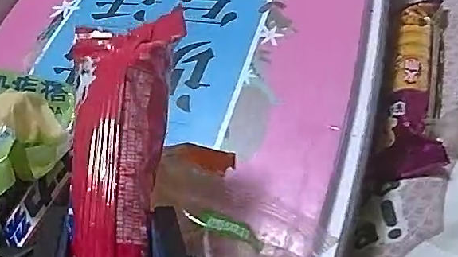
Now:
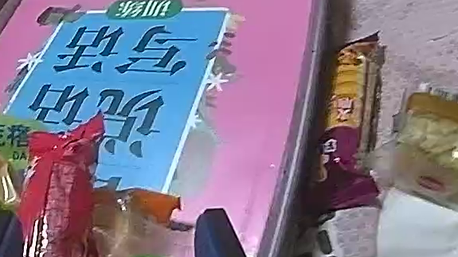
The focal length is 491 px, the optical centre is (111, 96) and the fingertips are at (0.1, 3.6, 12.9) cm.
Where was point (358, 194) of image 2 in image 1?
[427, 162]
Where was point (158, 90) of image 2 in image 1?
[207, 42]
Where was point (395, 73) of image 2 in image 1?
out of view
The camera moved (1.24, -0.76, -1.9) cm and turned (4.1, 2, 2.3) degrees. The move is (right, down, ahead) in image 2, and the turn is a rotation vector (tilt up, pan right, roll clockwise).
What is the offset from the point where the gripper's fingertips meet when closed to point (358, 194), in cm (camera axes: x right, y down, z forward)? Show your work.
Match in image 1: (427, 162)
Lens distortion: too large to triangulate
Depth by eye ≈ 16.4 cm
Right of the camera ≈ 9.2 cm
Down from the camera ≈ 3.7 cm
From the fingertips = (right, down, depth) − fingertips = (9.2, 3.7, 16.4) − (0.1, 3.6, 12.9) = (9.1, 0.1, 3.5) cm
Between the fingers? no
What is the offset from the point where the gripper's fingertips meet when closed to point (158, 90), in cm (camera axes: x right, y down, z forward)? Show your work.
Match in image 1: (207, 42)
Lens distortion: too large to triangulate
Depth by eye ≈ 24.8 cm
Right of the camera = (x − centre x) × depth ÷ focal length = (158 − 111) × 24.8 ÷ 491 = 2.4 cm
Down from the camera = (y − centre y) × depth ÷ focal length = (90 − 96) × 24.8 ÷ 491 = -0.3 cm
From the fingertips = (right, down, depth) − fingertips = (2.4, -0.3, 24.8) − (0.1, 3.6, 12.9) = (2.3, -3.9, 11.9) cm
Between the fingers? no
